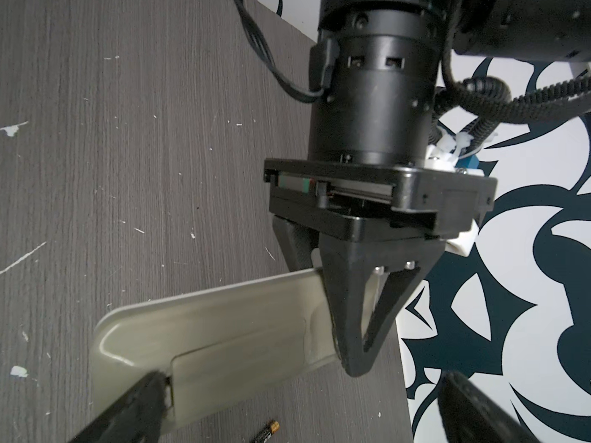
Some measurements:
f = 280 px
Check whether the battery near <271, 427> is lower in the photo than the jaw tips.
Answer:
Yes
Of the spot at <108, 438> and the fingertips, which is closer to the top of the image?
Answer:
The fingertips
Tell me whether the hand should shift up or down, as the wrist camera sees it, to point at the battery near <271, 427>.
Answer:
Down
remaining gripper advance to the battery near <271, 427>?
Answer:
15.2 cm
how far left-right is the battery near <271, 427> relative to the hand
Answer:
Left by 3.9 cm
